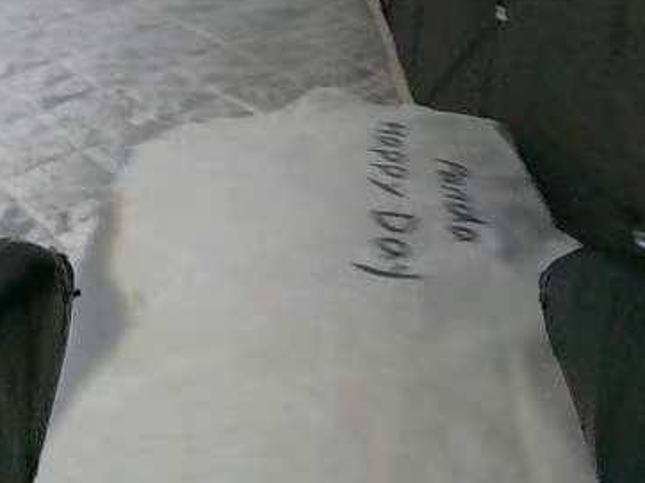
- Tell which is farther away: the pillow near (x=326, y=339) or the point at (x=36, y=154). Use a full sentence.
- Between the point at (x=36, y=154) and the pillow near (x=326, y=339), the one that lies farther from the camera is the point at (x=36, y=154).
- Which would the camera see as farther away: the point at (x=72, y=127) or the point at (x=469, y=453)? Use a full sentence.
- For the point at (x=72, y=127) versus the point at (x=469, y=453), the deeper object is the point at (x=72, y=127).
- Distance of the point at (x=394, y=280) from the lens? [cm] Use a full sentence.
- The point at (x=394, y=280) has a depth from the camera of 36.0 centimetres.
- How distant is the pillow near (x=326, y=339) from the point at (x=36, y=154)? [cm] Use a full sentence.
- The segment joining the point at (x=36, y=154) and the pillow near (x=326, y=339) has a length of 49.0 centimetres.
- camera to the point at (x=130, y=15) distance pls
[cm] Use a full sentence.
- Measured from the camera, the point at (x=130, y=15) is 95.8 centimetres away.
- The point at (x=293, y=433) or the point at (x=155, y=147), which one's closer? Use a full sentence.
- Comparing the point at (x=155, y=147) with the point at (x=293, y=433), the nearer to the camera is the point at (x=293, y=433).
- Taking depth into account, what's the distance between the point at (x=155, y=147) and the point at (x=130, y=15)? [cm] Use a full sentence.
- The Euclidean distance from the point at (x=155, y=147) to the point at (x=130, y=15) measures 48.3 centimetres.
